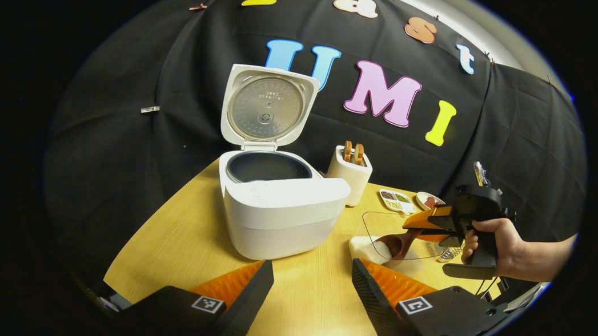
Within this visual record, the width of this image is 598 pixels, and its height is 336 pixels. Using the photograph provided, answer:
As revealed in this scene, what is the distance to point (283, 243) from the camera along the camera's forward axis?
0.306 meters

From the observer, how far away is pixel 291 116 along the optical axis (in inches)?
19.75

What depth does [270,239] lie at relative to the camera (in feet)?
0.941

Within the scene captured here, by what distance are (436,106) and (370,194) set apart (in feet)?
2.228

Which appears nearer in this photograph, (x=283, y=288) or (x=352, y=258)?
(x=283, y=288)

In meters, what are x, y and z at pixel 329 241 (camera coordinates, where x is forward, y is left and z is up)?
(0.437, -0.078, -0.218)

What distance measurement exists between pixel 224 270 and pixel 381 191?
2.311 ft

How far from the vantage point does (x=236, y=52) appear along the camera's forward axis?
2.093ft

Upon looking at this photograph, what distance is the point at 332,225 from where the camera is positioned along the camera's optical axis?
35.0 cm

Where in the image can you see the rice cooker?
(281, 210)

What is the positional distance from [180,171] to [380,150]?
1.048m

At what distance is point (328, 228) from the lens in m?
0.348

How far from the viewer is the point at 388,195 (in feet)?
2.382

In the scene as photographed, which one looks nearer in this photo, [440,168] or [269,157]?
[269,157]

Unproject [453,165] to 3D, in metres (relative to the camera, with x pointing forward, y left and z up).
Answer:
(0.887, -1.016, 0.045)

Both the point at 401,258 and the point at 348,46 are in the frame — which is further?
the point at 348,46

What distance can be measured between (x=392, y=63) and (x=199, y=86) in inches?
35.86

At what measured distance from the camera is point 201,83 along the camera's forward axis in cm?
67.5
